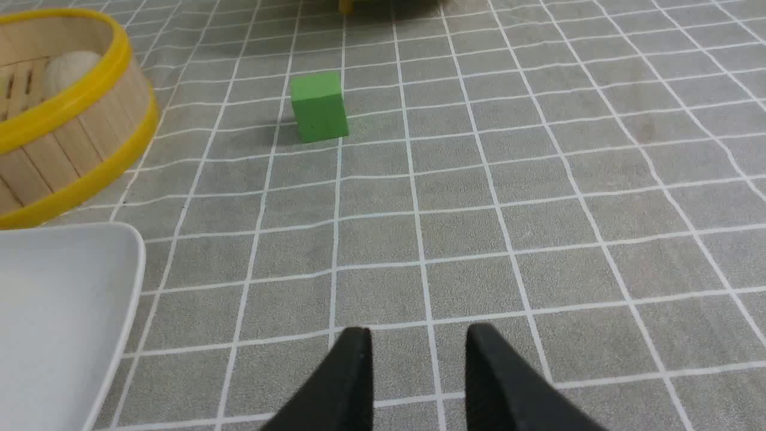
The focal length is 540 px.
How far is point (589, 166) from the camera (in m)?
0.349
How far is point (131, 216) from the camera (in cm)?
35.8
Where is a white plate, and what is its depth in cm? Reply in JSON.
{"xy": [54, 310], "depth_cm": 29.3}
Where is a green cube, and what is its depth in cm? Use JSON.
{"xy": [318, 106], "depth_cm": 38.5}
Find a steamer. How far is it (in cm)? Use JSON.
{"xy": [72, 149], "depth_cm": 35.8}
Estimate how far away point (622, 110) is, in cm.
39.1
